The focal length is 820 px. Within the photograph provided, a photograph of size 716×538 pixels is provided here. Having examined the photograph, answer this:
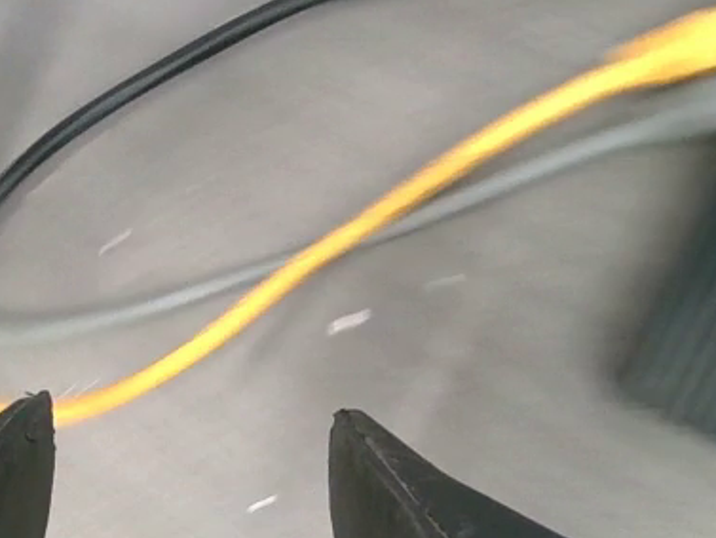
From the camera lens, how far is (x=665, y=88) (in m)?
0.22

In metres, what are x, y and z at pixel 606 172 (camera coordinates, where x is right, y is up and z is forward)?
(0.061, 0.024, 0.225)

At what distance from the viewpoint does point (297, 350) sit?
0.802 ft

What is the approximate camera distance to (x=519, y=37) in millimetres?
229

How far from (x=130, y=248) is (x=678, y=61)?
15.8 centimetres

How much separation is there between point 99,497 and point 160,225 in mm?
94

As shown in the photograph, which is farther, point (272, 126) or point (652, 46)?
point (272, 126)

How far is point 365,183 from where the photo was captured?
23.9 cm

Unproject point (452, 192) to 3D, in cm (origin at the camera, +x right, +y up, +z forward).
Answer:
(2.4, 2.0, 23.3)

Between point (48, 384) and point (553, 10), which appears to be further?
point (48, 384)

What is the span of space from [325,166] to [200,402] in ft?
0.27

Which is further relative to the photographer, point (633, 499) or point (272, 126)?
point (272, 126)

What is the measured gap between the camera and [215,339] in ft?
0.82

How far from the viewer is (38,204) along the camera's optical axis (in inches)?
10.41

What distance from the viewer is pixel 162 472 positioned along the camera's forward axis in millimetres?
256

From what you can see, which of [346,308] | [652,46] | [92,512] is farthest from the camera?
[92,512]

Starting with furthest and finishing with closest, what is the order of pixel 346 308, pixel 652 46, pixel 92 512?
pixel 92 512, pixel 346 308, pixel 652 46

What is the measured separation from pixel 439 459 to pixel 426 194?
7.3cm

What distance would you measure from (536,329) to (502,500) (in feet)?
0.16

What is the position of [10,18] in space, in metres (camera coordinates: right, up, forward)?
(-0.117, 0.085, 0.266)

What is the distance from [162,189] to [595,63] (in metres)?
0.12

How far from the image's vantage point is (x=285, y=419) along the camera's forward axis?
246 mm

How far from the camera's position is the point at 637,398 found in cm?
22.4
